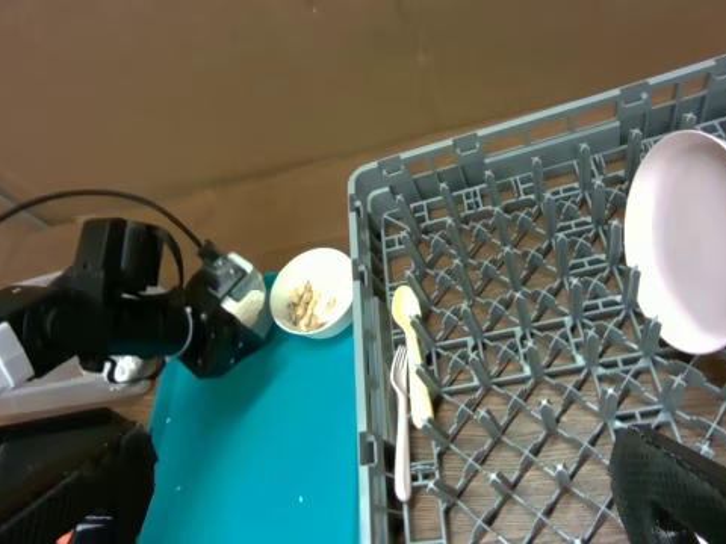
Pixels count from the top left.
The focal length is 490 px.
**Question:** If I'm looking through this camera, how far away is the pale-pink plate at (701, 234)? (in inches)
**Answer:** 15.9 in.

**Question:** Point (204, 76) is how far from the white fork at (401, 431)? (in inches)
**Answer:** 21.5 in.

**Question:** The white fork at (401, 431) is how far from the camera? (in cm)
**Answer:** 49.9 cm.

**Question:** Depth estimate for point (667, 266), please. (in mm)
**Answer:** 438 mm.

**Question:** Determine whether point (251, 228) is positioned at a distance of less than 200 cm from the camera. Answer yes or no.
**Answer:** Yes.

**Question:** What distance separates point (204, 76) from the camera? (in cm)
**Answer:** 69.6 cm.

